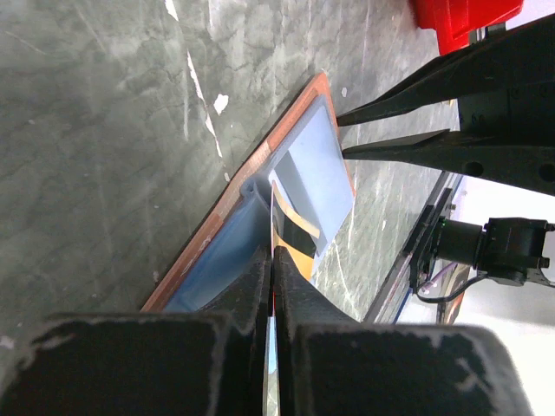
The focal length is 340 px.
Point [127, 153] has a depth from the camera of 11.0 centimetres.
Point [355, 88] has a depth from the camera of 23.5 centimetres.
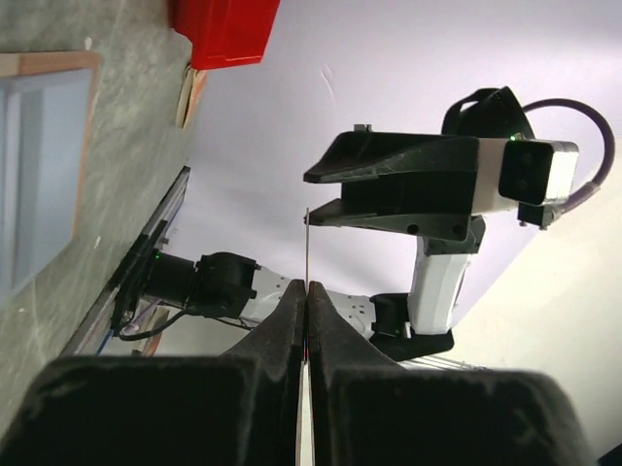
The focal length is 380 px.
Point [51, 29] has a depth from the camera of 14.9 centimetres.
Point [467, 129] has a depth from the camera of 34.0 centimetres.
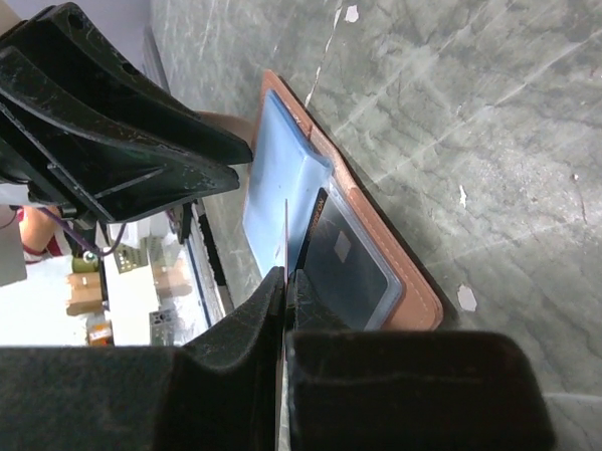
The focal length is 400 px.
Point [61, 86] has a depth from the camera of 20.9 centimetres.
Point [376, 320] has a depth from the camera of 13.8 centimetres.
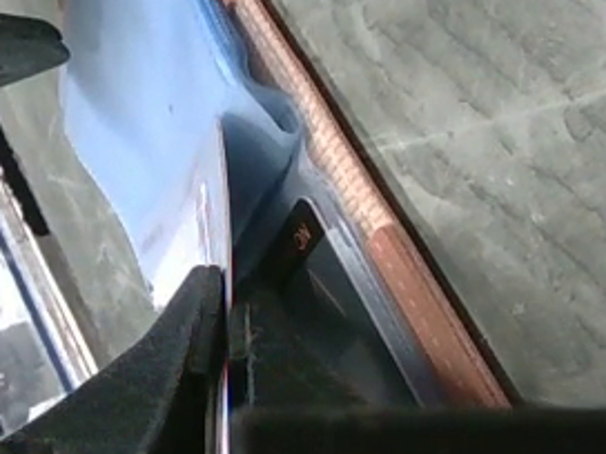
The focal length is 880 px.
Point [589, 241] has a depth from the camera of 9.4 centimetres.
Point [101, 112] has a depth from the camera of 19.4 centimetres.
